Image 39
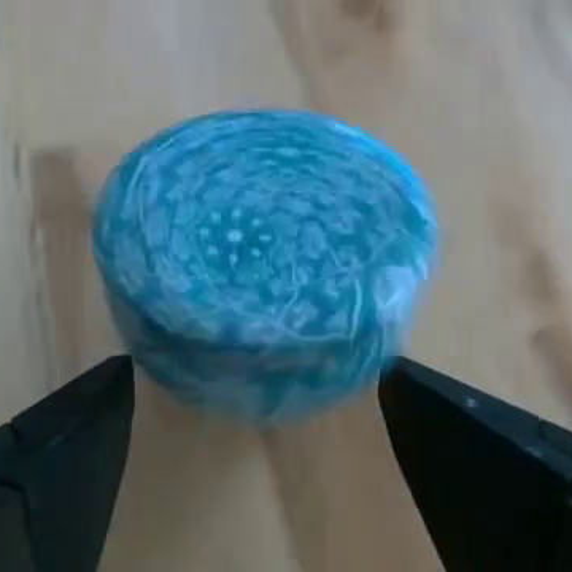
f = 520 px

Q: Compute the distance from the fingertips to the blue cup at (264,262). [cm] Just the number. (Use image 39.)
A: 3.3
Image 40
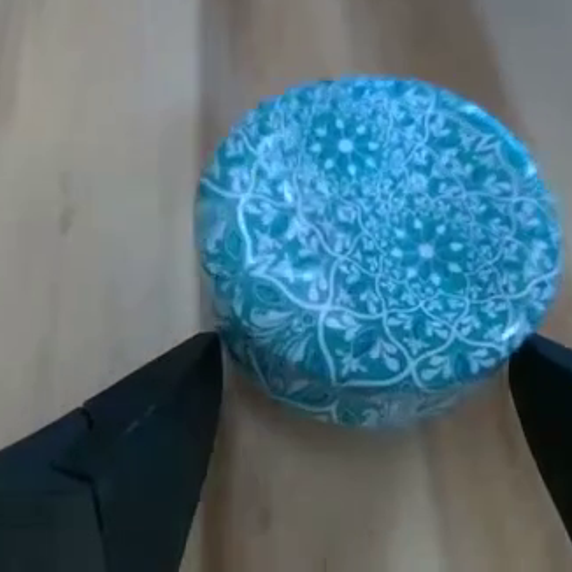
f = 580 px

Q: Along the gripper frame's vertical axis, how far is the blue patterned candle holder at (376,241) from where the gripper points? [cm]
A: 2.7 up
